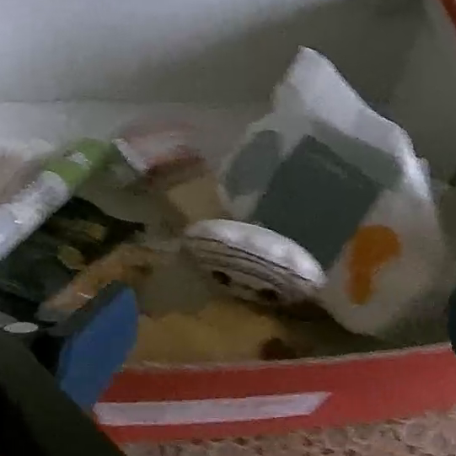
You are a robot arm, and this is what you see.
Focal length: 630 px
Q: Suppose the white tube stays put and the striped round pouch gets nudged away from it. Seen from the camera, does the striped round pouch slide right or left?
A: right
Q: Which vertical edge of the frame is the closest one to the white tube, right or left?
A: left
